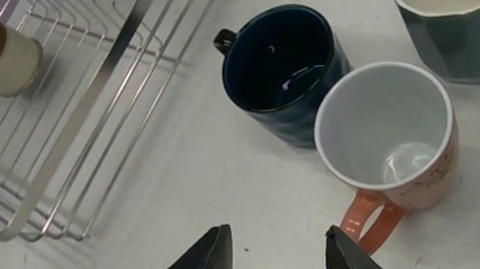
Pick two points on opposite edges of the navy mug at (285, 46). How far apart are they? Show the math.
True span ≈ 9.2 cm
Opposite edges: (253, 118), (304, 5)
Span in the image = sqrt((304 - 253)^2 + (118 - 5)^2) = 124 px
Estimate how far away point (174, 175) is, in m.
0.48
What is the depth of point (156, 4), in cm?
58.0
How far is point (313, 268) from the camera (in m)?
0.40
